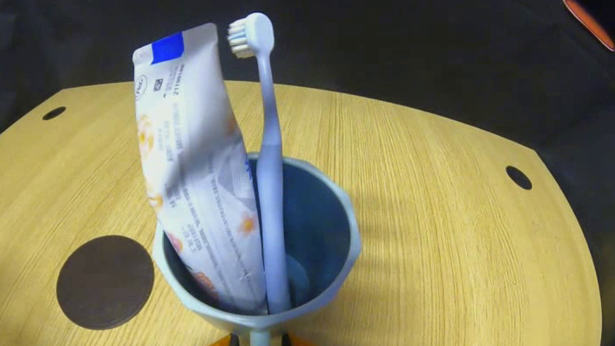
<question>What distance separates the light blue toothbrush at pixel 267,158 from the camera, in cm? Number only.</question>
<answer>10.9</answer>
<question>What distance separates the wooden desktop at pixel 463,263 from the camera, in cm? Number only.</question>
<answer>21.5</answer>
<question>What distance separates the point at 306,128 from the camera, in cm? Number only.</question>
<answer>34.9</answer>
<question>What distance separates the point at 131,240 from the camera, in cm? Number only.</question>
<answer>18.8</answer>
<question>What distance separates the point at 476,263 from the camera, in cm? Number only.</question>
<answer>21.7</answer>
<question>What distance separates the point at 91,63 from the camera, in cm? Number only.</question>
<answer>37.5</answer>
